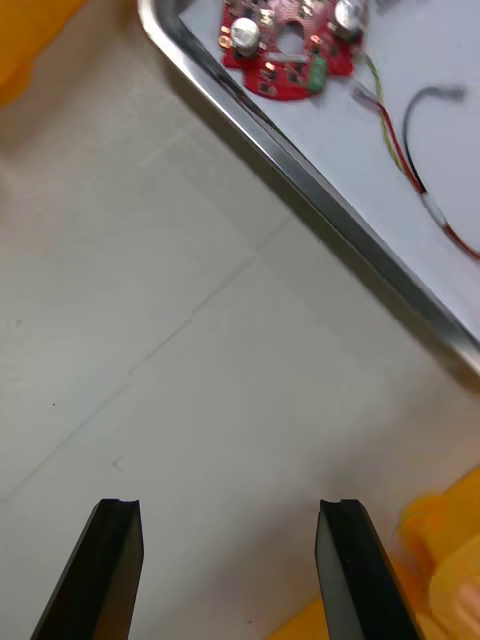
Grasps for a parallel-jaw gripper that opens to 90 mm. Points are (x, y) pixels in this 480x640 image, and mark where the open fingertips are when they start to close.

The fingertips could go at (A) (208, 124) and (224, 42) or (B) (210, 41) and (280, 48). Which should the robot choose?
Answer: B

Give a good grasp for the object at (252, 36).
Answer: [[214, 45], [277, 40]]

